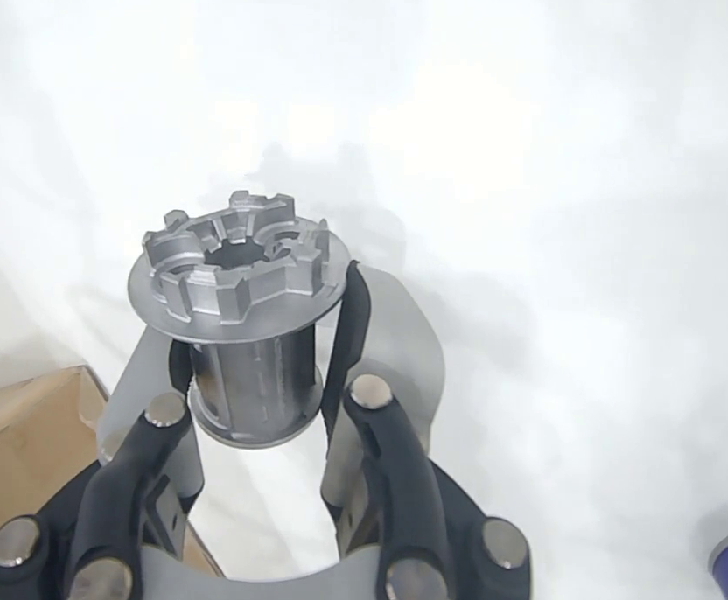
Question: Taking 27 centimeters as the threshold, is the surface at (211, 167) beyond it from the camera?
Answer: No

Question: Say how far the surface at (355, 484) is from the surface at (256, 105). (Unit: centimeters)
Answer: approx 11.6 centimeters

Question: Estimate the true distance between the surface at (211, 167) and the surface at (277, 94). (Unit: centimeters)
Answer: About 3.6 centimeters apart.

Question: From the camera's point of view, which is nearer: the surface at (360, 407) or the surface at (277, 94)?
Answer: The surface at (360, 407) is closer.

